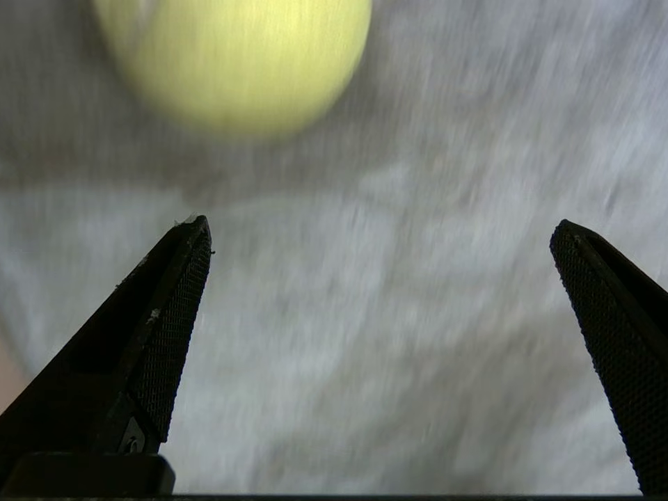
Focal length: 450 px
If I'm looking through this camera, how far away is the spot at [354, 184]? 9.3 in
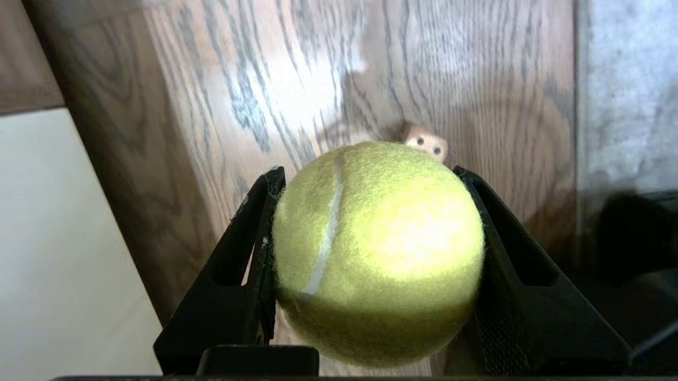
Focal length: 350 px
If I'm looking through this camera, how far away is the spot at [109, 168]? 17.0 in
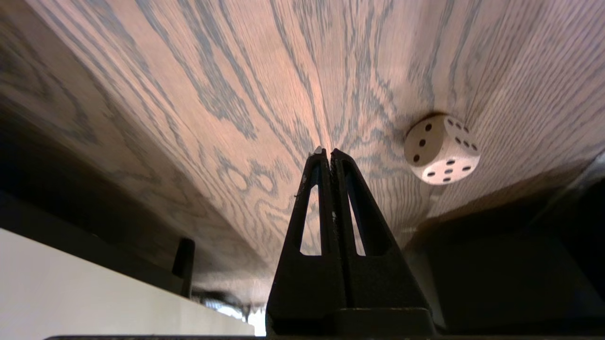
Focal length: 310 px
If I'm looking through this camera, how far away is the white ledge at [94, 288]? 10.0 in
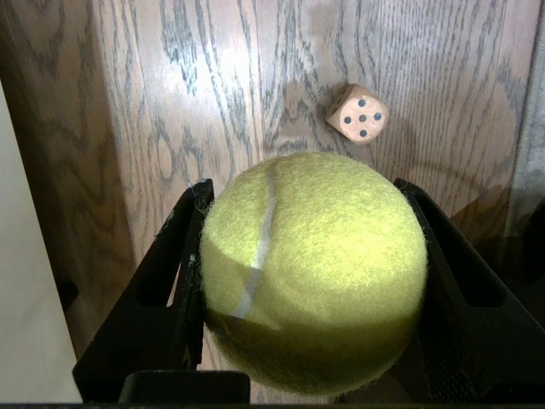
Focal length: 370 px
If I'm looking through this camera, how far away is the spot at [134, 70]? 15.7 in
